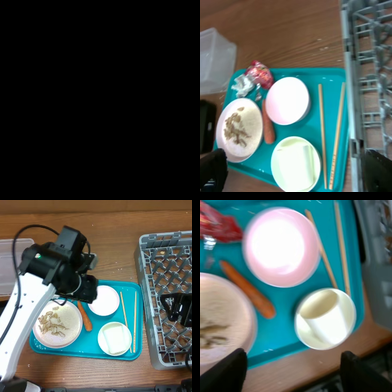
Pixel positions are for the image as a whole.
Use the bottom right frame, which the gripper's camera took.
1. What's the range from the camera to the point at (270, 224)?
Approximately 27.9 centimeters
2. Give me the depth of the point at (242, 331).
Approximately 32.4 centimeters
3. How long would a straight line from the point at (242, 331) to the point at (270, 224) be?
Approximately 19.6 centimeters
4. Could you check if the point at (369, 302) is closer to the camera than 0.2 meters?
No
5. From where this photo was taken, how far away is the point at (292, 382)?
Approximately 39.1 centimeters
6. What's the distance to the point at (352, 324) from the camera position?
Approximately 33.2 centimeters
